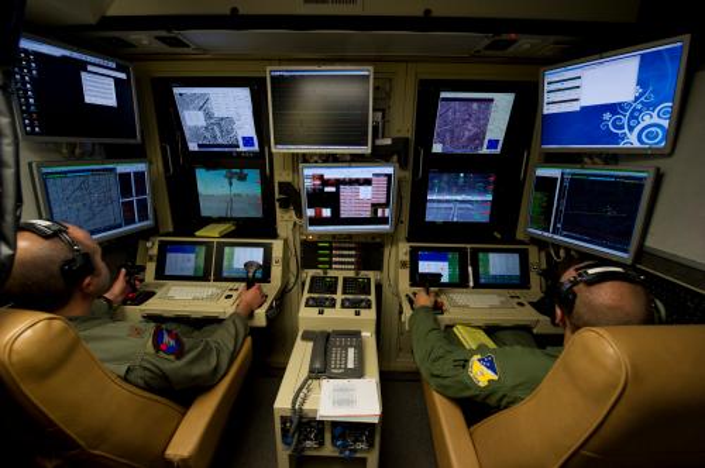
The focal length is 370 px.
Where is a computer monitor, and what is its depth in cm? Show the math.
Pixel: (615, 100)
Endpoints: (542, 124), (683, 78)
Apparent size = sqrt((683 - 542)^2 + (124 - 78)^2) = 148 px
True size ≈ 47.4 cm
Depth = focal length * true size / apparent size = 370 * 47.4 / 148 = 118.5 cm
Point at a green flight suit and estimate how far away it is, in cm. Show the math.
Pixel: (155, 362)
Endpoints: (81, 337), (233, 357)
Apparent size = sqrt((233 - 81)^2 + (357 - 337)^2) = 153 px
True size ≈ 43.1 cm
Depth = focal length * true size / apparent size = 370 * 43.1 / 153 = 104.2 cm
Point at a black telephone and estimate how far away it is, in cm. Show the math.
Pixel: (336, 354)
Endpoints: (302, 336), (361, 361)
Apparent size = sqrt((361 - 302)^2 + (361 - 336)^2) = 64 px
True size ≈ 21.6 cm
Depth = focal length * true size / apparent size = 370 * 21.6 / 64 = 124.9 cm
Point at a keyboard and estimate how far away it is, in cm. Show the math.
Pixel: (477, 300)
Endpoints: (443, 295), (513, 303)
Apparent size = sqrt((513 - 443)^2 + (303 - 295)^2) = 70 px
True size ≈ 28.9 cm
Depth = focal length * true size / apparent size = 370 * 28.9 / 70 = 152.8 cm
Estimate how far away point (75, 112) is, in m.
1.277
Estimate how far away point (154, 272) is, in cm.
165.7
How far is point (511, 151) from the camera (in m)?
1.649
